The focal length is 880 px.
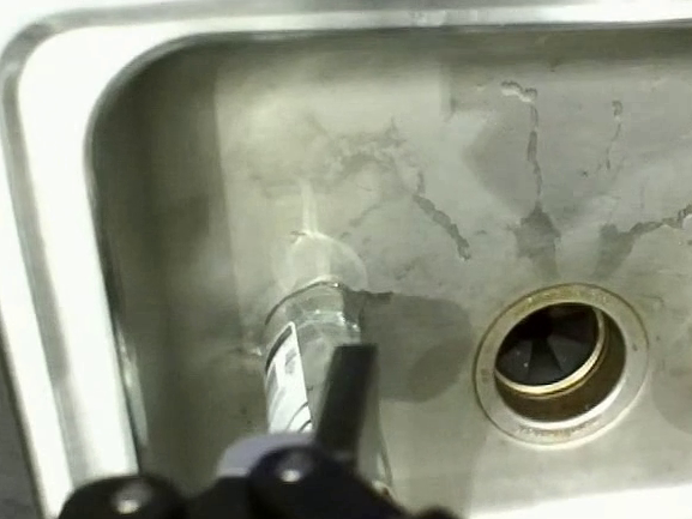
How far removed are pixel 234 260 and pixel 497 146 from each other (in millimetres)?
159

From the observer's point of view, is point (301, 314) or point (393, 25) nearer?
point (393, 25)

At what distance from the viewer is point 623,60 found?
0.470 metres

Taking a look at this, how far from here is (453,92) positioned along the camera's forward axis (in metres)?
0.473

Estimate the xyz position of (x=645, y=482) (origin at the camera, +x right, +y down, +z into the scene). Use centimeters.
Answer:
(20.7, 15.4, 58.3)

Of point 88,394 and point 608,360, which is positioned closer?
point 88,394

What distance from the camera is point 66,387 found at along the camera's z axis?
37.5 cm

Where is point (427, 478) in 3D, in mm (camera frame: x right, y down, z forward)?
(54, 146, 578)

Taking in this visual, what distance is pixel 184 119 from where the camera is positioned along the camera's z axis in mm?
459

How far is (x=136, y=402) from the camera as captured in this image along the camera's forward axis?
0.387m

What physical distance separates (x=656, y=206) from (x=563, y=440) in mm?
170

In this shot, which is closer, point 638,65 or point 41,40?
point 41,40

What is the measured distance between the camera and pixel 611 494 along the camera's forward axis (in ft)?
1.917

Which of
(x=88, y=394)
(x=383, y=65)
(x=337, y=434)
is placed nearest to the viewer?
(x=337, y=434)

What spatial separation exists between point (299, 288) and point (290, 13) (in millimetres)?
216

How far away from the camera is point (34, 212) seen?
1.141ft

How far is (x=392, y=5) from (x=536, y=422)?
335 mm

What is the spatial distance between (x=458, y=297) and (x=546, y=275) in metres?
0.055

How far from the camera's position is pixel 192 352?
497 mm

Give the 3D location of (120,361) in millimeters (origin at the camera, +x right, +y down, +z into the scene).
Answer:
(-91, 42, 375)

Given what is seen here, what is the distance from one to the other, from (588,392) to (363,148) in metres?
0.231

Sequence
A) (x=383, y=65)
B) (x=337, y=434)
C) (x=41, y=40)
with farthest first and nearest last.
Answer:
(x=383, y=65)
(x=41, y=40)
(x=337, y=434)

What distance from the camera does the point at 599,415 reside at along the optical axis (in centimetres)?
56.6
